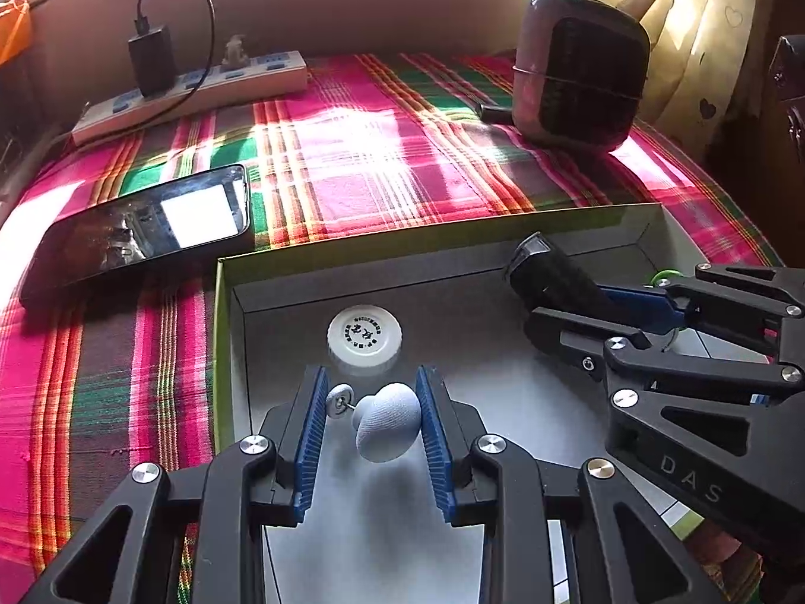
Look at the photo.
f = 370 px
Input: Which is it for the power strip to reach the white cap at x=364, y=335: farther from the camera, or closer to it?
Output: Closer.
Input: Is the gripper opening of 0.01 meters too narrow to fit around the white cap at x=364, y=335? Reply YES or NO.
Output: YES.
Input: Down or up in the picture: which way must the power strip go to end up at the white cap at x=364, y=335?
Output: Down.
